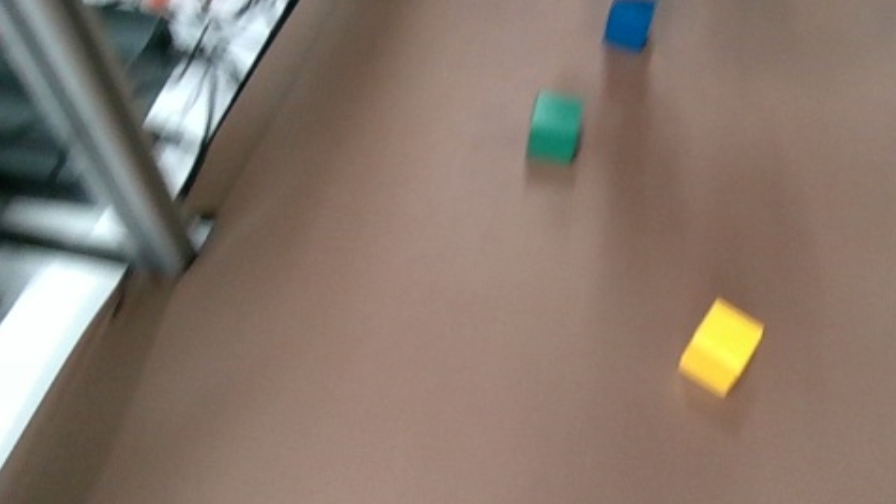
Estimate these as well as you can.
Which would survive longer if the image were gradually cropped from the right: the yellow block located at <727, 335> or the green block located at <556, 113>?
The green block
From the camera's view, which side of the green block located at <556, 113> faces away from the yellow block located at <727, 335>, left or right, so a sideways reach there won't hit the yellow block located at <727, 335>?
Left
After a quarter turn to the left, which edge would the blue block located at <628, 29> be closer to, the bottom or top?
Top
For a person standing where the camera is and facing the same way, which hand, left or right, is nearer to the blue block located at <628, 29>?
Right
